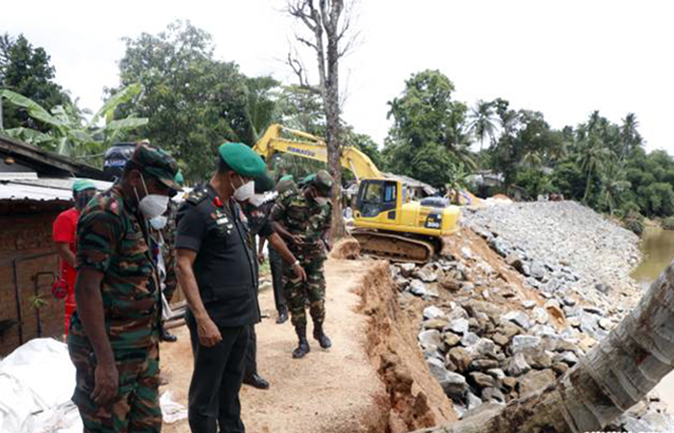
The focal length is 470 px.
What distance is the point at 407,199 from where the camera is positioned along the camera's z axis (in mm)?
13078

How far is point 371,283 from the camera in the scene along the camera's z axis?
8242mm

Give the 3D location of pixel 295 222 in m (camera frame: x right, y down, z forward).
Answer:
(-0.43, 0.06, 4.77)

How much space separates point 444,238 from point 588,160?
32.6 metres

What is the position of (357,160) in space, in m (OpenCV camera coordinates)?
(0.57, -1.54, 12.79)

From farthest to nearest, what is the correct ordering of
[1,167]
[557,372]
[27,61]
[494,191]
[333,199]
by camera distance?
[494,191] → [27,61] → [333,199] → [557,372] → [1,167]

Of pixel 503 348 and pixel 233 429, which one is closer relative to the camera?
pixel 233 429

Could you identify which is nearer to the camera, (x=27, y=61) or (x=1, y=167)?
(x=1, y=167)

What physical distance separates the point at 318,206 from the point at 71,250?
222 cm

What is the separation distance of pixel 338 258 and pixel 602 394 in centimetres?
829

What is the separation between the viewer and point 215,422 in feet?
8.66

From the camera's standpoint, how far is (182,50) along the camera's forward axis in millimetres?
24453

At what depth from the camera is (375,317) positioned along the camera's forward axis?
670 centimetres

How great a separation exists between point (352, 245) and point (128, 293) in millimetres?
8873

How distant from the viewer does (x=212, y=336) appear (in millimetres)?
2443

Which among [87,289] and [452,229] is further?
[452,229]

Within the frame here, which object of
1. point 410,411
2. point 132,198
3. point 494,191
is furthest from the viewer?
point 494,191

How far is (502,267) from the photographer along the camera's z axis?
607 inches

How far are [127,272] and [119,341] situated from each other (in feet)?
1.01

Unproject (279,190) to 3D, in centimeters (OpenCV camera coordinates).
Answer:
(-66, -31, 543)

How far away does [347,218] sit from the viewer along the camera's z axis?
659 inches

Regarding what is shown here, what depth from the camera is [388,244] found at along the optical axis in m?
12.6

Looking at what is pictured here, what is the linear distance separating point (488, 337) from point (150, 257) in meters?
8.23
